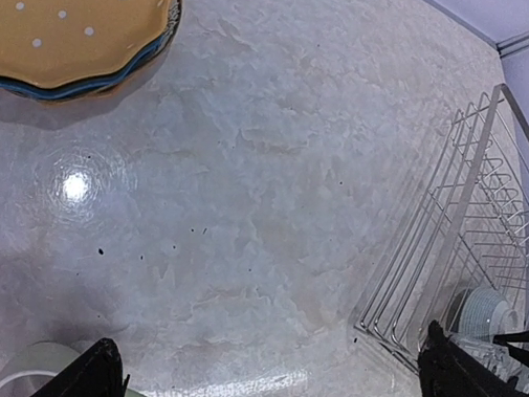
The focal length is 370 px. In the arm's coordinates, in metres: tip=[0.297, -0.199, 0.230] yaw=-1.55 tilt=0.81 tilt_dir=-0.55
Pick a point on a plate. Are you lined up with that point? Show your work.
Plate: pixel (50, 4)
Where the gripper would land if it went straight down: (136, 287)
Offset right in the image ≈ -0.095 m
Offset up in the image ≈ 0.209 m
Image right, in the arm's axes = (cos(yaw), sin(yaw)) = (cos(-1.55), sin(-1.55)) = (0.021, -1.000)
Image up, in the arm's axes = (-sin(yaw), cos(yaw)) = (1.000, 0.021)
Move = offset right × image right + offset up × image up = -0.095 × (0.021, -1.000) + 0.209 × (1.000, 0.021) = (0.207, 0.099) m
Target = tip + move = (0.297, -0.199) + (0.207, 0.099) = (0.504, -0.100) m
Length of the move = √(0.207² + 0.099²) = 0.229 m
Lined up (within 0.02 m)? 0.229 ≥ 0.02, so no
